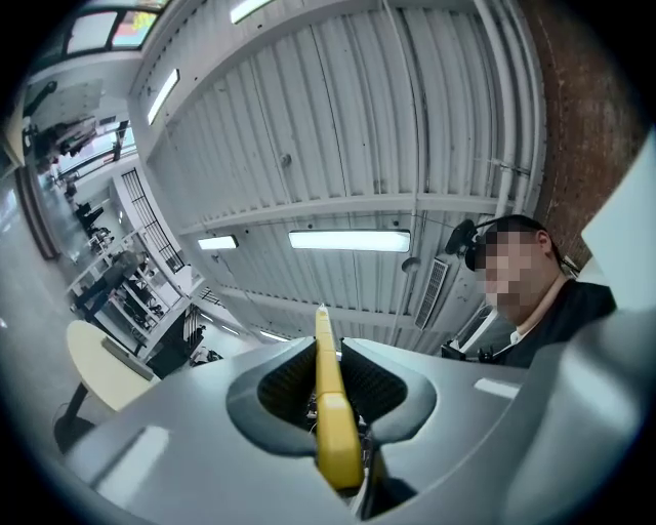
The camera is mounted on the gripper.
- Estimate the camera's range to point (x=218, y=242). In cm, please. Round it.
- About 214 centimeters.
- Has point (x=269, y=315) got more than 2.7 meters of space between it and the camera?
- yes
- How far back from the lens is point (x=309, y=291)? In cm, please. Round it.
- It's roughly 280 centimeters from the lens.
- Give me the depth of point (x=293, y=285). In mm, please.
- Looks like 2836 millimeters.
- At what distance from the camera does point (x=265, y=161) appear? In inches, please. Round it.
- It's 61 inches away.
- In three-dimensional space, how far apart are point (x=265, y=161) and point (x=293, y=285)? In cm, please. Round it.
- That's roughly 206 centimeters.
